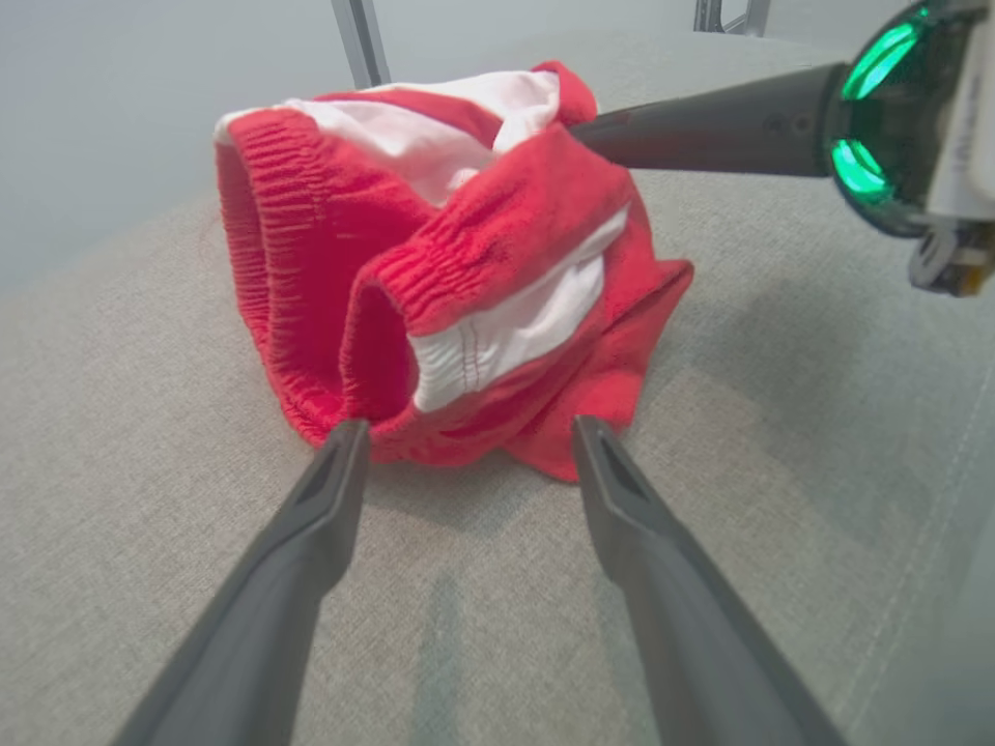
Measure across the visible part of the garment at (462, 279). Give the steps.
Physical span ~ 11.5 cm
Edge pixels: (434, 84), (488, 452)
Span in pixels = sqrt((488 - 434)**2 + (452 - 84)**2) = 372 px
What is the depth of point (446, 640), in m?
0.139
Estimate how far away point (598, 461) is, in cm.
9.0
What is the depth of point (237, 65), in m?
0.601
